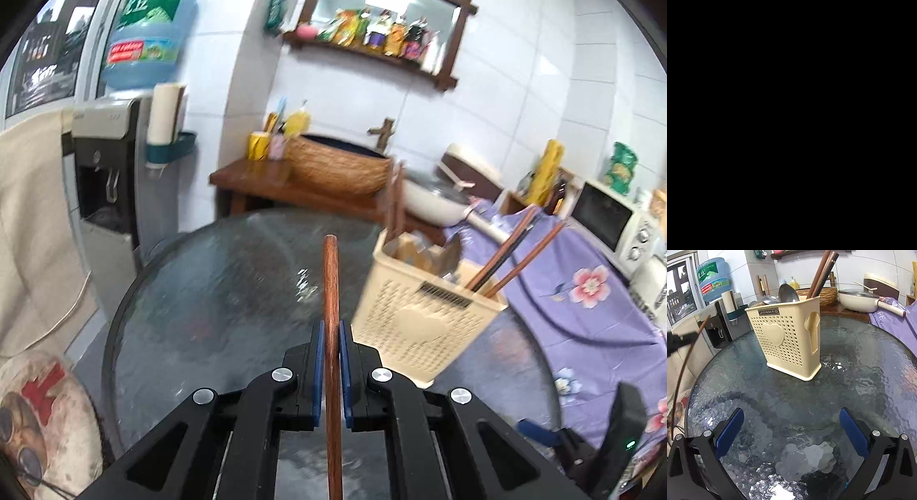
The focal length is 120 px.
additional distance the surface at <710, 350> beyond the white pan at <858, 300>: 46.3 cm
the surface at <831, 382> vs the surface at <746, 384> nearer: The surface at <831, 382>
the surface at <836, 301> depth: 70.7 cm
